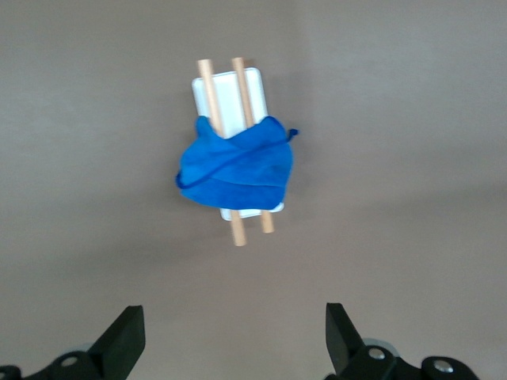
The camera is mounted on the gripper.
How much must you move, and which ways, to put your fingers on the towel at pixel column 236, row 166? Use centimetres. No need to be exact. Spell it out. Answer: Left one centimetre, up eight centimetres, forward twenty-one centimetres
